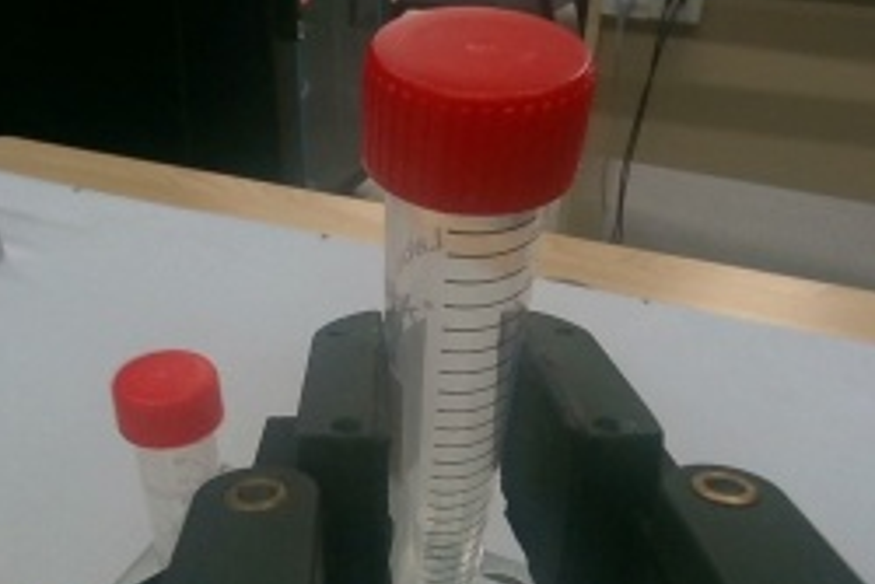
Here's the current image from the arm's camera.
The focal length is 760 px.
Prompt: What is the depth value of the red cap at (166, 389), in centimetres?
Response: 14.7 cm, roughly.

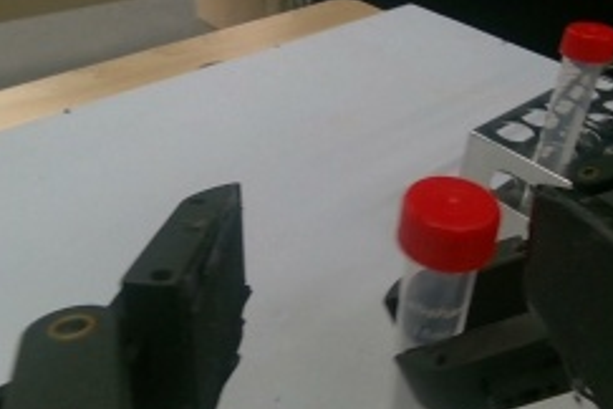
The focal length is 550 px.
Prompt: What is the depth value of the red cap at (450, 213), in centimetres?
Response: 10.9 cm, roughly.

